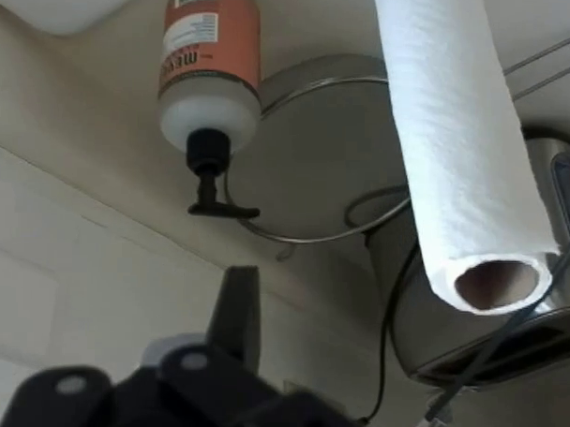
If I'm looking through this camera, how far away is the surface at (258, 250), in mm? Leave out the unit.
662

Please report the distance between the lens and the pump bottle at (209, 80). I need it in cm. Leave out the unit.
41.4

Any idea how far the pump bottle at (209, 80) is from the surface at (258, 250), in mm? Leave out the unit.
274

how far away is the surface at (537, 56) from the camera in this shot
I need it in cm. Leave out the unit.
52.8

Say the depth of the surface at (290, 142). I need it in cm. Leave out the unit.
60.2

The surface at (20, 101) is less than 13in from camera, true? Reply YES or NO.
NO

